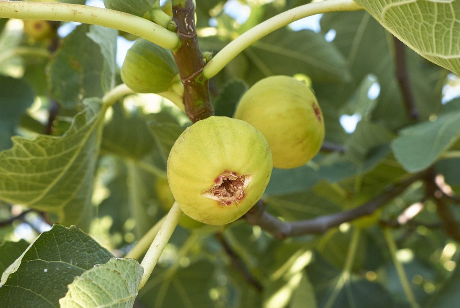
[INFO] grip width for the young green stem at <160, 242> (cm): 0.6
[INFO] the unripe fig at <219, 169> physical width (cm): 4.6
